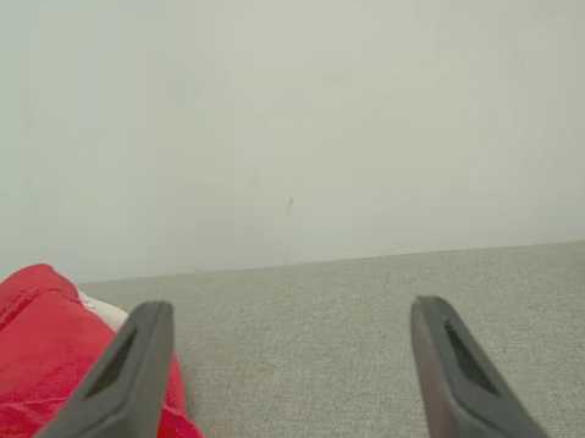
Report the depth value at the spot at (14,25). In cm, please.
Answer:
63
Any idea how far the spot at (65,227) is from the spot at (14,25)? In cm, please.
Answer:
21
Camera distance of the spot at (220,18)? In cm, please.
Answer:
60
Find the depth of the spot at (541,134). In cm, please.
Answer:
58
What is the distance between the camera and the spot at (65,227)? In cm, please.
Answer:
70
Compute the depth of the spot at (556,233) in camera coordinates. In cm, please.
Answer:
61
